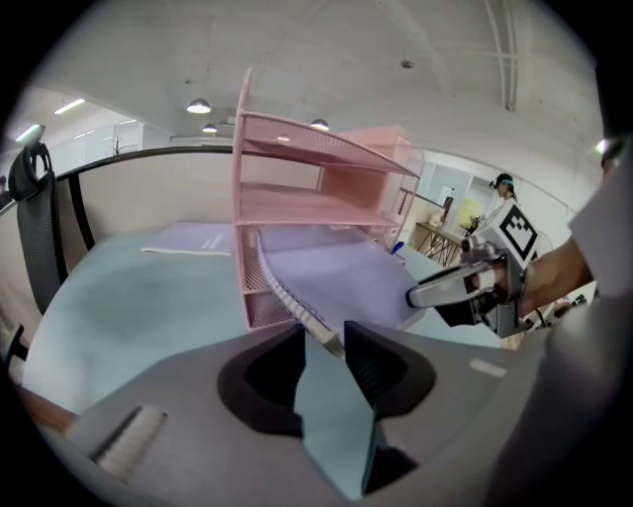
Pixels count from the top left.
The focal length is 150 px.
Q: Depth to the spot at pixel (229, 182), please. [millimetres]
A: approx. 433 mm
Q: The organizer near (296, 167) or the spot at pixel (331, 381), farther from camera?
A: the organizer near (296, 167)
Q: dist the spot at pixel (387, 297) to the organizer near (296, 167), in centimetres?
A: approx. 44.2 cm
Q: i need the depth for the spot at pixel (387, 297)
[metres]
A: approx. 0.163 m
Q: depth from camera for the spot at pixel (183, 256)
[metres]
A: approx. 0.277 m
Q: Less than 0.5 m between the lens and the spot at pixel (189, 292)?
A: yes
